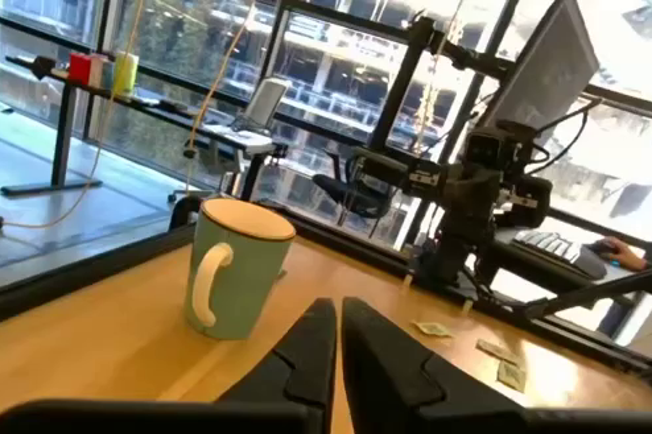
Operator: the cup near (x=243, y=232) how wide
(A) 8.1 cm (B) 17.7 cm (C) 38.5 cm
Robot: A
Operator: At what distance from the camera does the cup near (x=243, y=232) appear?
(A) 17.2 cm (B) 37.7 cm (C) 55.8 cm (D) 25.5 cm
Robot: B
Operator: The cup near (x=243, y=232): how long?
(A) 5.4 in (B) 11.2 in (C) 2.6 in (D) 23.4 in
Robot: A
